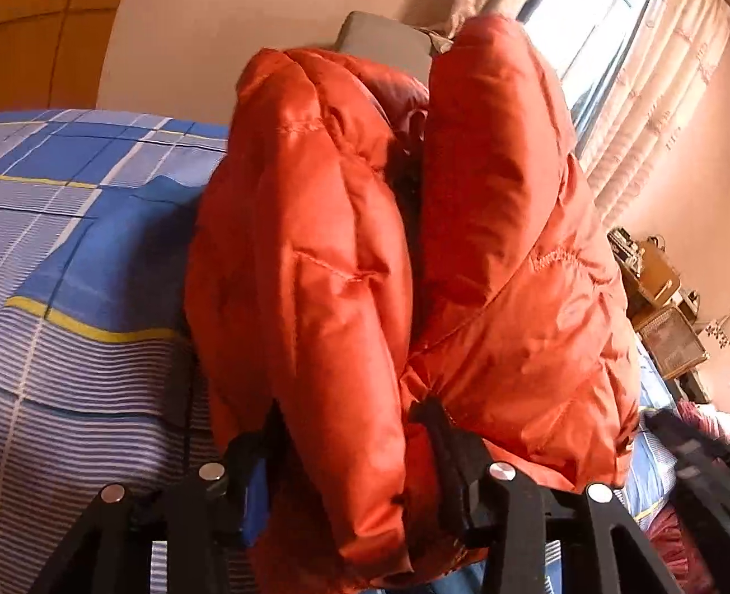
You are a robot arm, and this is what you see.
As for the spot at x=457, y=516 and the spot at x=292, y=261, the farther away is the spot at x=292, y=261.
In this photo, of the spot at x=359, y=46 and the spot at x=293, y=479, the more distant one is the spot at x=359, y=46.
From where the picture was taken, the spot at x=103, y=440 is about 11 centimeters away.
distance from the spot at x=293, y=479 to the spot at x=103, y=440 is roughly 9 centimeters
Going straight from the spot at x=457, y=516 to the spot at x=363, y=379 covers 4 centimeters.
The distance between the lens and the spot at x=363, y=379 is 9 centimeters.
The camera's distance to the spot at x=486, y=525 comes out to 6 centimeters.
